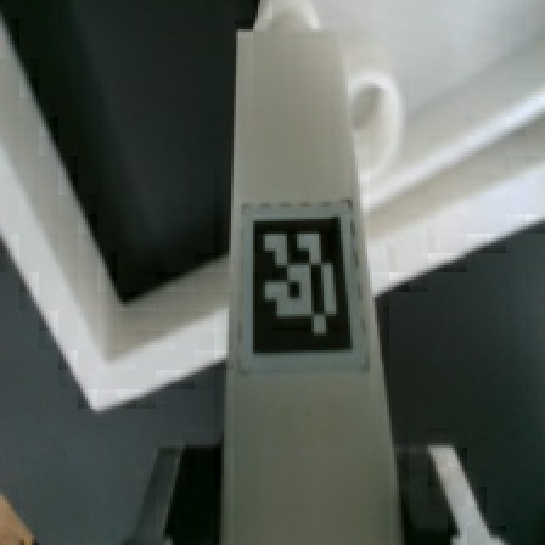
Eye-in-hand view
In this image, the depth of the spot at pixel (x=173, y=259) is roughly 10 in.
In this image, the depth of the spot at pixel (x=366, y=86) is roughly 7 in.
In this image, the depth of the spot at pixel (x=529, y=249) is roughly 9 in.
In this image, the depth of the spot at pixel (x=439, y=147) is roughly 8 in.
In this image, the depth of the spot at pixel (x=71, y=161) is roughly 9 in.
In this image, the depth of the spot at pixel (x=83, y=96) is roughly 8 in.
